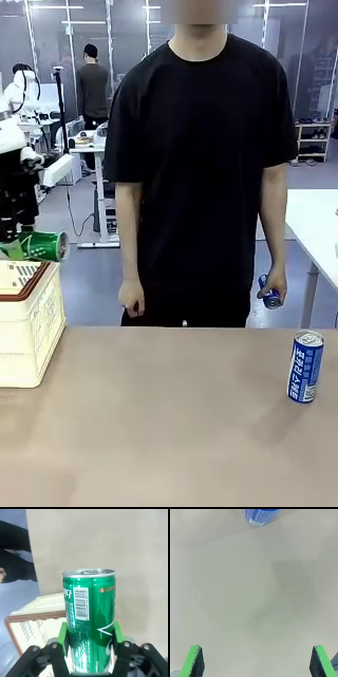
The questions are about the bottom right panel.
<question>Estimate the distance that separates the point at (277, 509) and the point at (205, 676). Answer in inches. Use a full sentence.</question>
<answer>The distance separating the point at (277, 509) and the point at (205, 676) is roughly 13.7 inches.</answer>
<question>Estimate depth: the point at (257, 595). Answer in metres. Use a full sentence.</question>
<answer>The depth of the point at (257, 595) is 0.349 metres.</answer>
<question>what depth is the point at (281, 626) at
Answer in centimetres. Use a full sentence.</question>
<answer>In camera coordinates, the point at (281, 626) has a depth of 36.4 centimetres.</answer>
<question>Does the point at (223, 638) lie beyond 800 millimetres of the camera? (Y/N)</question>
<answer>N</answer>
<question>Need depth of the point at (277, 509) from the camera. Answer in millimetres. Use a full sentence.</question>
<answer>The z-distance from the camera to the point at (277, 509) is 205 millimetres.</answer>
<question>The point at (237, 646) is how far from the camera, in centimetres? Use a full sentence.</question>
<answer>Relative to the camera, the point at (237, 646) sits at a depth of 36.7 centimetres.</answer>
